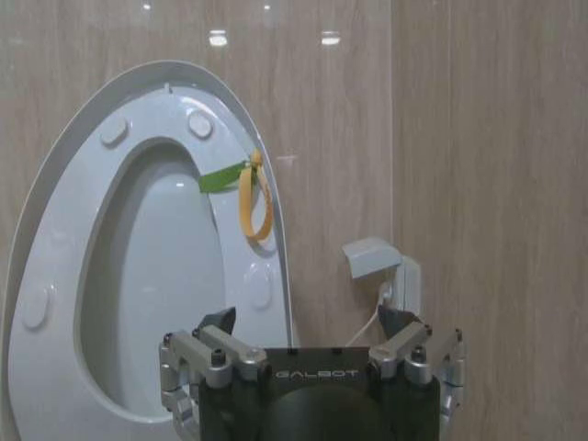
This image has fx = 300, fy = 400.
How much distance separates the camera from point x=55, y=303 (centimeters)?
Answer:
38.6 cm
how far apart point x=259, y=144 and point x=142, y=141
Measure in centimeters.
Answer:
17.5 cm
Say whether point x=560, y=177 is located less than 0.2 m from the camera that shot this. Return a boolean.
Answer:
false
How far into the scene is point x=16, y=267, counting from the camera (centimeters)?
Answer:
40.8 cm
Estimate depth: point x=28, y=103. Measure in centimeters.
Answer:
67.7 cm
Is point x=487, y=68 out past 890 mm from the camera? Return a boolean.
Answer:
false
